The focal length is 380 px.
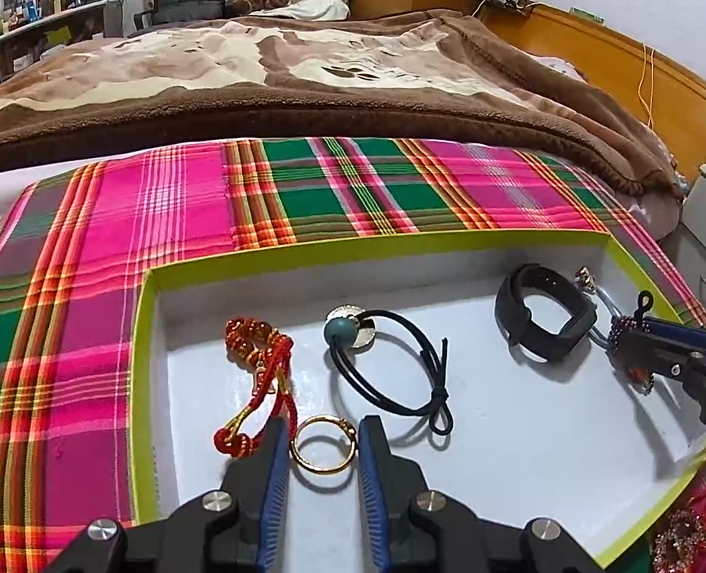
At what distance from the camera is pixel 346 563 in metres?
0.098

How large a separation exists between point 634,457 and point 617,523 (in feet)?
0.128

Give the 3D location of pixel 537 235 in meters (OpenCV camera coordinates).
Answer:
(0.105, -0.031, 0.200)

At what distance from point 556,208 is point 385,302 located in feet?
0.707

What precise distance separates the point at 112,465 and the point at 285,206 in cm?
17.4

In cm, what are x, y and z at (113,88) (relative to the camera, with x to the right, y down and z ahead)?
(-41.5, -37.4, 52.3)

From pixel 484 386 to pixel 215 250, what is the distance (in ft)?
0.492

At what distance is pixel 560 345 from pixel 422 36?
1.620 m

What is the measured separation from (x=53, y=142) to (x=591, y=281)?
53.1 centimetres

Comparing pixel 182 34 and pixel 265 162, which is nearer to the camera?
pixel 265 162

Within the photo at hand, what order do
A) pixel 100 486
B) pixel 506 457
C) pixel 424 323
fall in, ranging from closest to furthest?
pixel 100 486, pixel 506 457, pixel 424 323

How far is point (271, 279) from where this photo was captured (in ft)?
0.514

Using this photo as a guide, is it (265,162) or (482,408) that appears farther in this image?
(265,162)

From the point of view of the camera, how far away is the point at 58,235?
186 millimetres

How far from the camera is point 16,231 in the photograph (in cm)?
18.4

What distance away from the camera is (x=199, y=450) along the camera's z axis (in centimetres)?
11.8

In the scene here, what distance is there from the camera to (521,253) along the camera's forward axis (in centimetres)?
20.1

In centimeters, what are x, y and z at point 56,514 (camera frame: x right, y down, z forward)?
(-10.4, 7.8, 8.6)

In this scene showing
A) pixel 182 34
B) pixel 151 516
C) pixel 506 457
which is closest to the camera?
pixel 151 516

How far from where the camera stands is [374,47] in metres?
1.068

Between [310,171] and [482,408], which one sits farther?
[310,171]

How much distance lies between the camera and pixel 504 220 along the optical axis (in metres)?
0.262

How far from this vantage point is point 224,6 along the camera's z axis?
167.7cm
